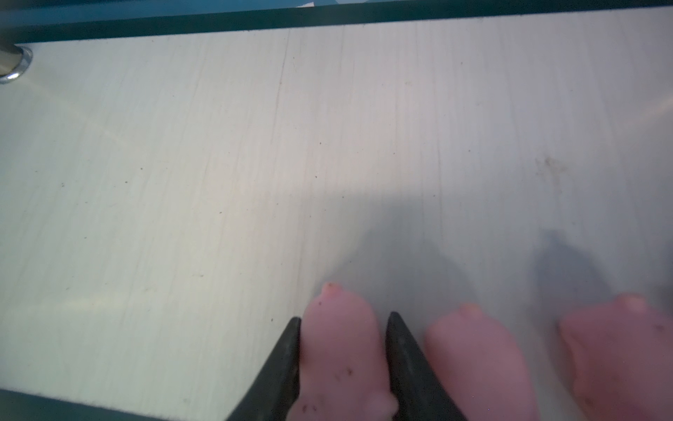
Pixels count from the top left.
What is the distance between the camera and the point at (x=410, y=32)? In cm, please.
13.7 cm, roughly.
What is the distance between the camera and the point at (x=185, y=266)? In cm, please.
11.4 cm, roughly.
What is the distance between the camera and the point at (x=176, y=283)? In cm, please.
11.2 cm, roughly.
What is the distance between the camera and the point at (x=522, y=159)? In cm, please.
10.9 cm, roughly.
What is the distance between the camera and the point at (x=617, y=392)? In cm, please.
6.9 cm, roughly.
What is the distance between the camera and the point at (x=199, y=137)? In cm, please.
13.4 cm, roughly.
